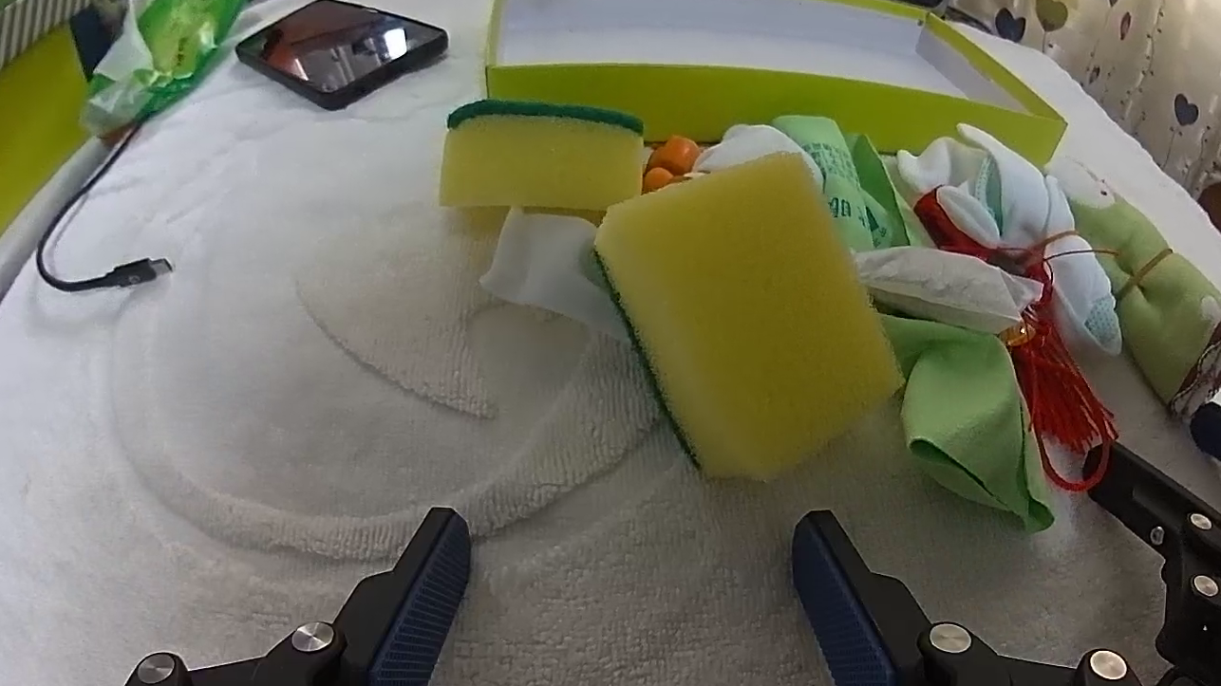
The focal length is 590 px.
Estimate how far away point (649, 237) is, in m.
0.107
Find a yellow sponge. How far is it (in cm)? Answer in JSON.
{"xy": [766, 351], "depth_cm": 11.1}
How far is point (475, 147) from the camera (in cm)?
14.3
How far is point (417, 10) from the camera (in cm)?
31.5
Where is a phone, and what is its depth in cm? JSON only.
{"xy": [328, 51], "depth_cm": 25.2}
